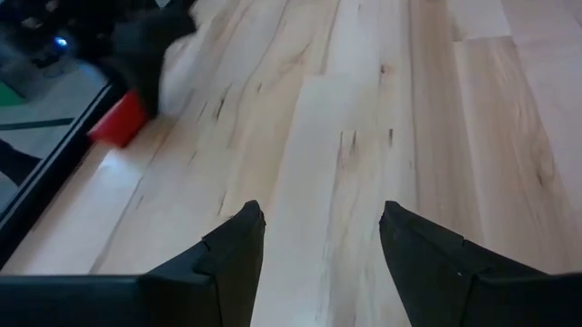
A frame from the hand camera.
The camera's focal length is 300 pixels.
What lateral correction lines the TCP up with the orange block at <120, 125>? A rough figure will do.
About 18 cm left.
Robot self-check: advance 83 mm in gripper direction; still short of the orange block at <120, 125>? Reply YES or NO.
YES
